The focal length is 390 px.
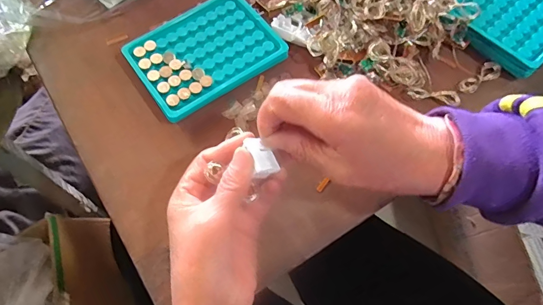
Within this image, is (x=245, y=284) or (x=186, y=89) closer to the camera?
(x=245, y=284)

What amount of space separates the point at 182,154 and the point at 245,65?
102 millimetres

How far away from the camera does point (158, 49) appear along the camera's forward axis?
359 mm

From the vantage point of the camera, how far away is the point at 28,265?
43.9 cm

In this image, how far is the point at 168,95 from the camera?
1.102ft

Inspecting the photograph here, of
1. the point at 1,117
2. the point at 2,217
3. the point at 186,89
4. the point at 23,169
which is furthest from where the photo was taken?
the point at 2,217

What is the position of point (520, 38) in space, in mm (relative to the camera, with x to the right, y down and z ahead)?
(228, -106, 385)

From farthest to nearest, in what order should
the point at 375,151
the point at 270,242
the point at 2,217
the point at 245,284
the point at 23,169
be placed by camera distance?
the point at 2,217 > the point at 23,169 > the point at 270,242 > the point at 245,284 > the point at 375,151

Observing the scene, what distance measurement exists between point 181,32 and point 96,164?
0.498ft

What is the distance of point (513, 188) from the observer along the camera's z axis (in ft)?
0.824

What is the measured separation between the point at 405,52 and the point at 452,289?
335 mm

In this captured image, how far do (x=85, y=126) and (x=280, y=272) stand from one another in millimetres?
213

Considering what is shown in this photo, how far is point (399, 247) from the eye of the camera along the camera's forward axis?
0.569 m

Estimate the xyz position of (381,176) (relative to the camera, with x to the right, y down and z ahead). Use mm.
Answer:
(65, 14, 245)

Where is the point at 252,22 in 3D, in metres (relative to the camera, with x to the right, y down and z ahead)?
(-0.020, -0.128, 0.379)

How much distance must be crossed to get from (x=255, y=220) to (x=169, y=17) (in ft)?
0.792

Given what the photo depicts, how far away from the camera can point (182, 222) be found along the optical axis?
26.1 centimetres

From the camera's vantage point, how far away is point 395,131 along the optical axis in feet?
0.785

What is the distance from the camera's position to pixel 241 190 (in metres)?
0.258

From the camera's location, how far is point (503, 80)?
39.1 cm

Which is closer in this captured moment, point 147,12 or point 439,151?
point 439,151

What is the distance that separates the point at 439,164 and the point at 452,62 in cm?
18.6

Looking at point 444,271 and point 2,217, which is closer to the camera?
point 444,271
